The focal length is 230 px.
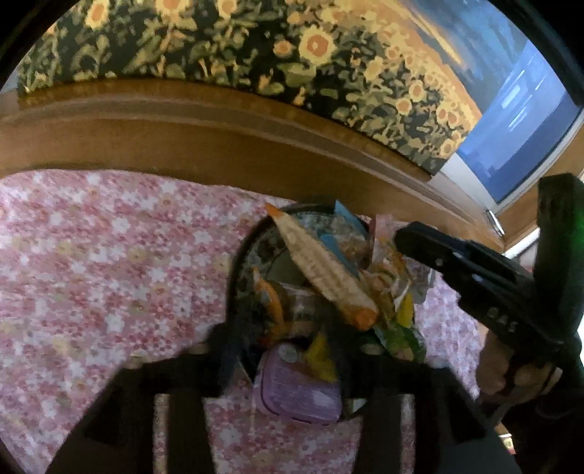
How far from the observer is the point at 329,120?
16.8 cm

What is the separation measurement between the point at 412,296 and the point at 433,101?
19.4 centimetres

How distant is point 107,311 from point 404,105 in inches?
11.34

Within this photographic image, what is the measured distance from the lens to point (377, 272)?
152mm

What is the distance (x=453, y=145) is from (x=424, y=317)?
0.706 ft

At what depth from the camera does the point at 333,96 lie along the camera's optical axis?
0.15 metres

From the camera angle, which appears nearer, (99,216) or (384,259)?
(99,216)

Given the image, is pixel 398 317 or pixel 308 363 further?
pixel 398 317

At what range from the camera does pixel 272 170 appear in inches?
6.21

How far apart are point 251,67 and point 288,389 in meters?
0.21

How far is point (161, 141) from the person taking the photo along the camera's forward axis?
11.9cm

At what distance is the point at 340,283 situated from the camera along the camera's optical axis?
0.450 ft

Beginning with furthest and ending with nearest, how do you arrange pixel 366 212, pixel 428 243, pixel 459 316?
pixel 459 316 > pixel 366 212 > pixel 428 243

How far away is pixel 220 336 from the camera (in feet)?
0.28

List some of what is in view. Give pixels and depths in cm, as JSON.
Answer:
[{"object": "small purple lidded box", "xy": [299, 390], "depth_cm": 10.3}, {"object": "round dark bowl", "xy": [234, 277], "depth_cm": 13.6}, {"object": "wooden ledge", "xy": [182, 146], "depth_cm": 12.6}, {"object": "yellow wrapper", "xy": [321, 353], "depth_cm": 11.6}, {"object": "pink flowered cloth", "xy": [91, 262], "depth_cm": 10.7}]

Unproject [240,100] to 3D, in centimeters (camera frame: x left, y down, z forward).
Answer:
(3.1, -10.6, 13.3)

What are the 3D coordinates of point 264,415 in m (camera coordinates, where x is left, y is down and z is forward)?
(0.011, 0.104, 0.110)

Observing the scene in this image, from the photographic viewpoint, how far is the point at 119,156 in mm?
116
